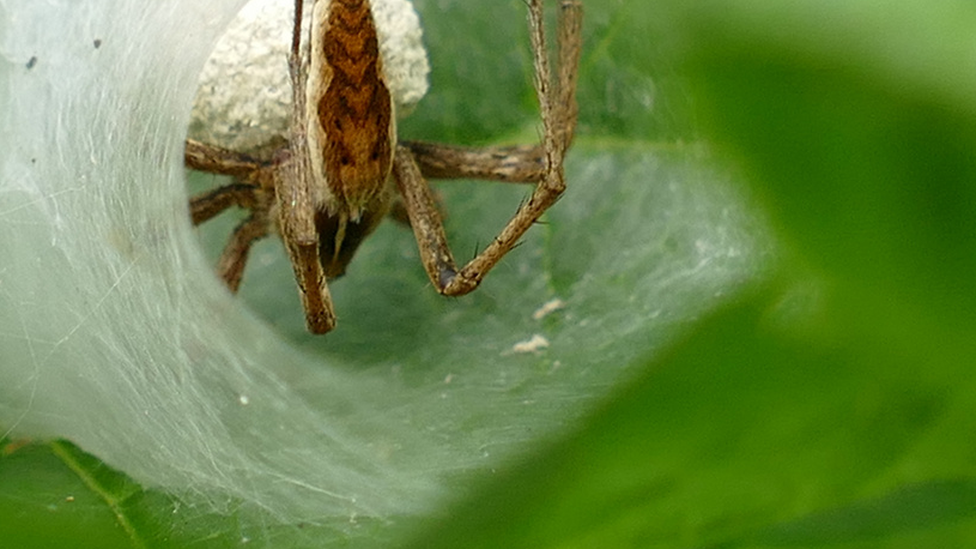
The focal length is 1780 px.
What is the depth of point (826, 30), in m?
0.024
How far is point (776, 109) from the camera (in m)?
0.024
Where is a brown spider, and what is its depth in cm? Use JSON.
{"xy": [370, 151], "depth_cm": 6.1}
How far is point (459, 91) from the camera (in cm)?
6.3
